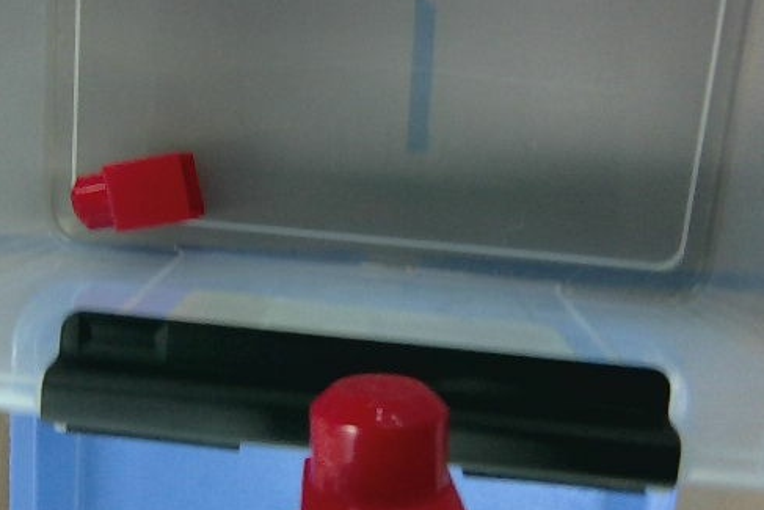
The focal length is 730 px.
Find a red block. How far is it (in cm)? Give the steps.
Pixel: (145, 193)
Edges: (72, 205), (199, 184)
Span in the image = √((199 - 72)² + (205 - 184)²) = 129 px
Physical span ≈ 6.1 cm
Depth = focal length · physical span / span in the image = 730 · 6.1 / 129 = 34.5 cm
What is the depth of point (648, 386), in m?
0.206
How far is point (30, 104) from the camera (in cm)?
36.5
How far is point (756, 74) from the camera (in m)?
0.345
